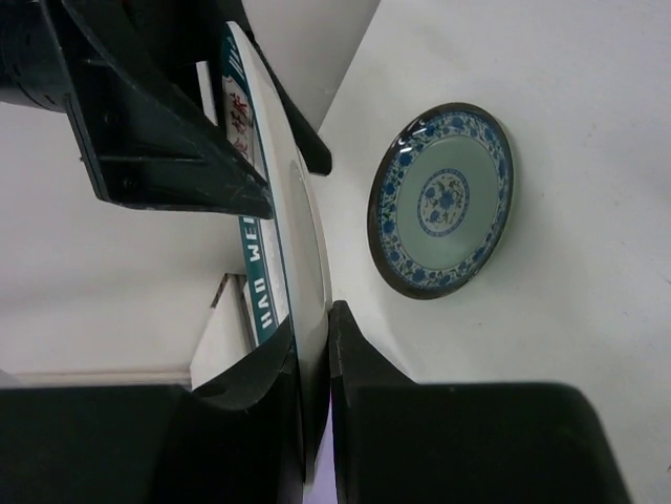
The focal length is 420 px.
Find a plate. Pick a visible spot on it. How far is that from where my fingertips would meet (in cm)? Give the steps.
Where the fingertips would meet: at (322, 308), depth ≈ 14.9 cm
Plate: at (441, 194), depth ≈ 32.3 cm
Ahead = object depth − fingertip depth = 32.3 − 14.9 = 17.4 cm
Right of the fingertips ≈ 8.6 cm
Down from the fingertips ≈ -6.6 cm
Distance = √(ahead² + right² + down²) = √(17.4² + 8.6² + (-6.6)²) = 20.5 cm
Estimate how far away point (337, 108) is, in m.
0.491
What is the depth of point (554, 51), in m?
0.260
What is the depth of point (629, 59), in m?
0.222
